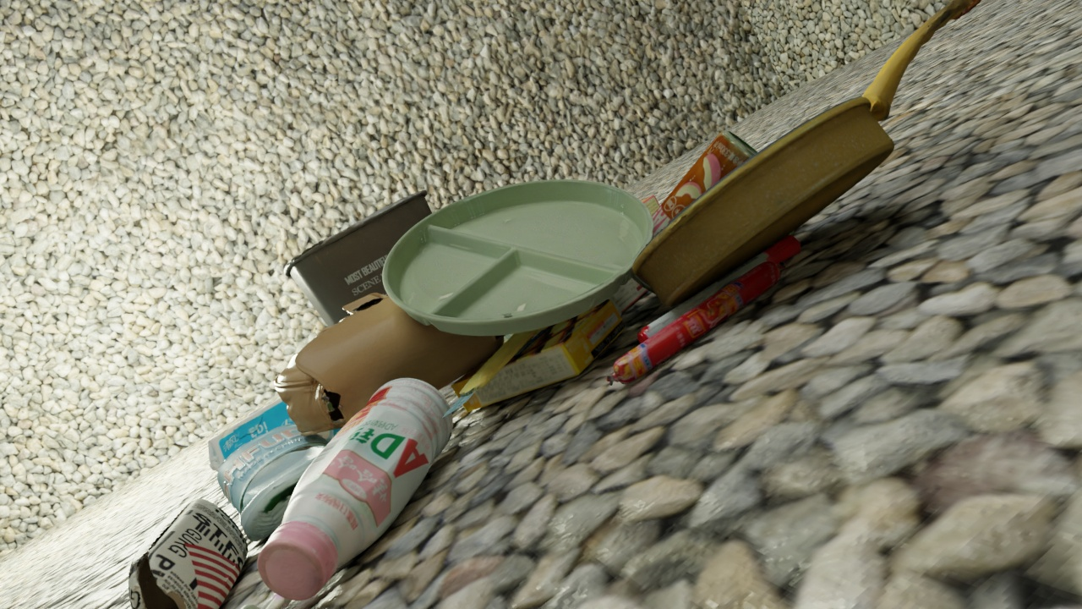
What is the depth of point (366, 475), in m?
0.48
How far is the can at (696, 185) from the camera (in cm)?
68.4
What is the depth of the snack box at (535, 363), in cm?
67.1
